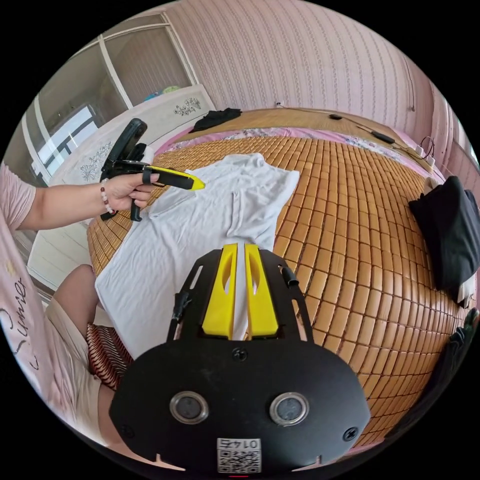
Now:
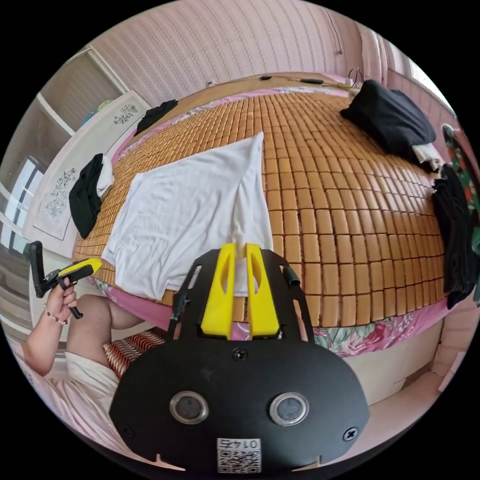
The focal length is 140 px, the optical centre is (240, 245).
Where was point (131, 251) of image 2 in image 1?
[130, 283]
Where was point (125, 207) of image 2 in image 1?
[142, 225]
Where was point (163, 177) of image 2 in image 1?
[185, 215]
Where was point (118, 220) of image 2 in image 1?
[131, 234]
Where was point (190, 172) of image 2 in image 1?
[212, 229]
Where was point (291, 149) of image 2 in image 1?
[336, 258]
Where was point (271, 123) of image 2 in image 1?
[327, 194]
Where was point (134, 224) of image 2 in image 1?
[142, 254]
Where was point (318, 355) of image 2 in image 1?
on the gripper
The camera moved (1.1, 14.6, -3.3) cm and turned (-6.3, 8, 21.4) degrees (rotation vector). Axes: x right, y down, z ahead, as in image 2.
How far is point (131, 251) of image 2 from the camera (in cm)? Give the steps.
In image 1: (130, 283)
Lens distortion: too large to triangulate
Depth ≈ 27.8 cm
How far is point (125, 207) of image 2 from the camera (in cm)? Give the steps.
In image 1: (142, 225)
Lens distortion: too large to triangulate
Depth ≈ 35.1 cm
